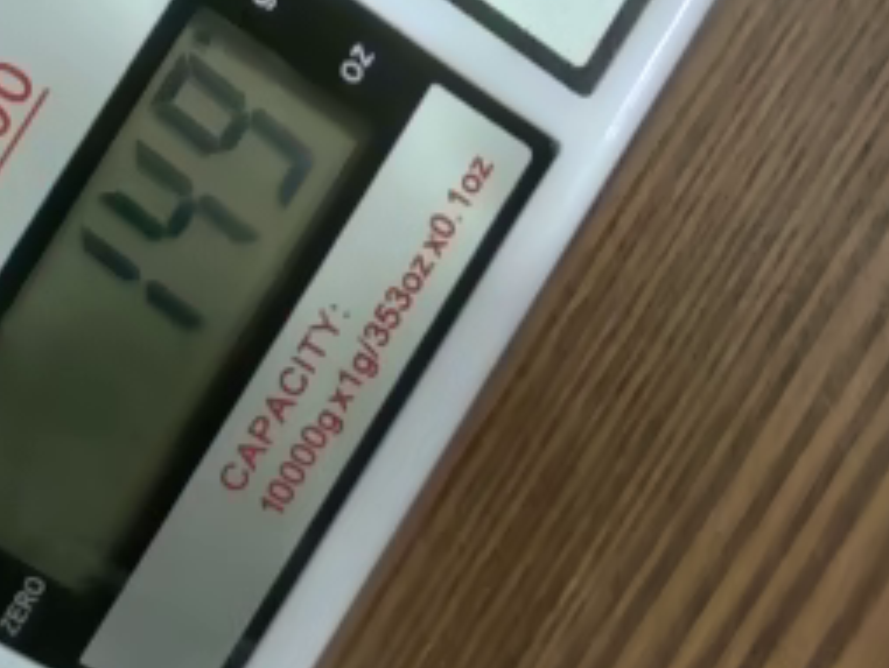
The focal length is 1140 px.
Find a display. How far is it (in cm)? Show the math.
Location: (208, 190)
Edges: (1, 544), (279, 62)
Size in pixels = √((279 - 1)² + (544 - 62)²) = 556 px
Actual size ≈ 5.1 cm
Depth = focal length × actual size / size in pixels = 1140 × 5.1 / 556 = 10.5 cm
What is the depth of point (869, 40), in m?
0.131
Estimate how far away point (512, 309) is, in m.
0.111
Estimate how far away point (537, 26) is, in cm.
10.9
